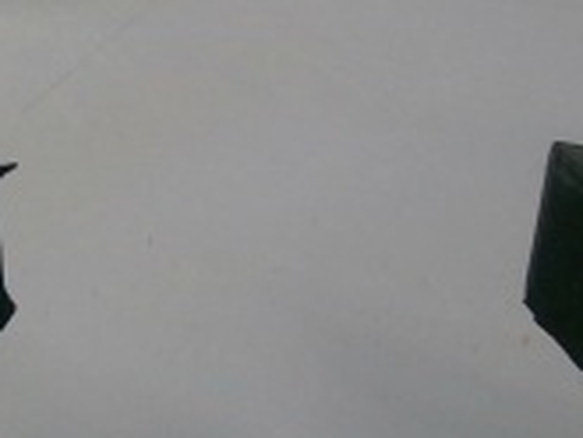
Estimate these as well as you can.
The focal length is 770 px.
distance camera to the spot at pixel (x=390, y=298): 195 mm
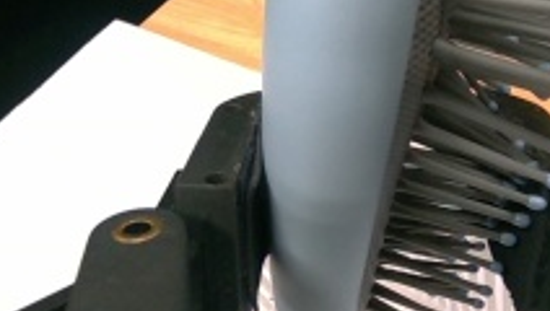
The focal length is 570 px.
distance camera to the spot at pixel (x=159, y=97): 442 mm
